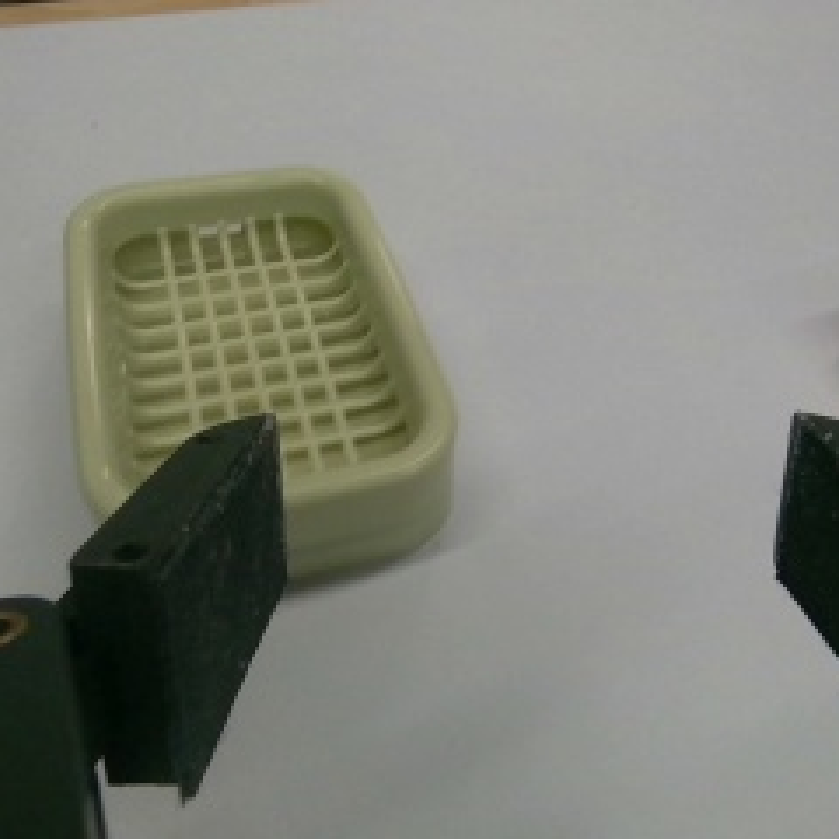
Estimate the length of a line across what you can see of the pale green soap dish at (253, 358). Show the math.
True size ≈ 8.6 cm
Opposite edges: (75, 394), (437, 362)
Size in the image = √((437 − 75)² + (394 − 362)²) = 363 px
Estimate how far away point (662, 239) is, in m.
0.287
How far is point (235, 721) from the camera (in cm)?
16.4
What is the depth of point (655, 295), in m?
0.265
